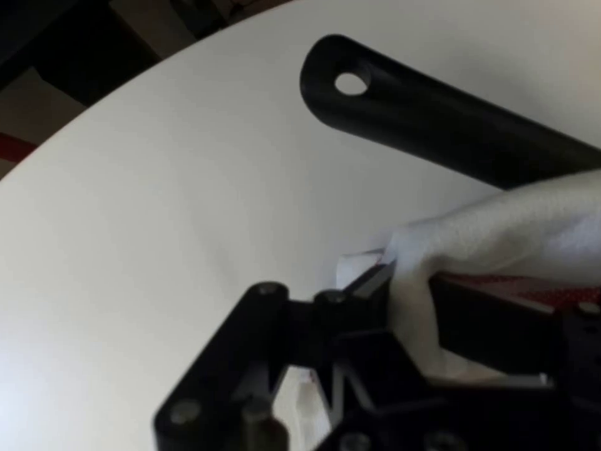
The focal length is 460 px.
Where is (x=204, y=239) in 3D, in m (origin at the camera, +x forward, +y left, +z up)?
(0.259, 0.053, -0.008)

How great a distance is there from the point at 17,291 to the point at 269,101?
0.609 feet

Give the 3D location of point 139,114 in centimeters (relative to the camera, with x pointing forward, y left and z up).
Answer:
(27.9, 9.6, 6.6)

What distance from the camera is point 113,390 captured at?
257 mm

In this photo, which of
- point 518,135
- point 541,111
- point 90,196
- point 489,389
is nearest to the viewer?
point 489,389

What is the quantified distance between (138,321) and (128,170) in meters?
0.088

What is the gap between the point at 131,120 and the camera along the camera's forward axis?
0.919ft

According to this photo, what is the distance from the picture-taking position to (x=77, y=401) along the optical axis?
0.260m

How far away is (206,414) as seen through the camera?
8.4 cm

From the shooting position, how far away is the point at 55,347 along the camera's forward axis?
0.268 metres

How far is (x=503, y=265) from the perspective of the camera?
0.467 ft

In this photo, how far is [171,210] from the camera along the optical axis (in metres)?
0.266

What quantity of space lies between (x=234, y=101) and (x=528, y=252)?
0.186 meters

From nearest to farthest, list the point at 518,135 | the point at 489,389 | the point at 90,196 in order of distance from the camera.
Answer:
the point at 489,389 < the point at 518,135 < the point at 90,196

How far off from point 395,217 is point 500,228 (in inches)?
4.00

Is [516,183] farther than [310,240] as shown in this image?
No

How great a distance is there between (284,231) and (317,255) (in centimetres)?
2.3

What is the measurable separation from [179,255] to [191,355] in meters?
0.055

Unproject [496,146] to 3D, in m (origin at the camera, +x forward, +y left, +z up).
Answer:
(0.153, -0.066, 0.027)

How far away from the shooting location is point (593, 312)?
0.119 metres

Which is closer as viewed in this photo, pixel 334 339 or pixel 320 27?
pixel 334 339

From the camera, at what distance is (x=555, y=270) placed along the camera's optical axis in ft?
0.462

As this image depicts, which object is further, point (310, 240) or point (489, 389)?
point (310, 240)
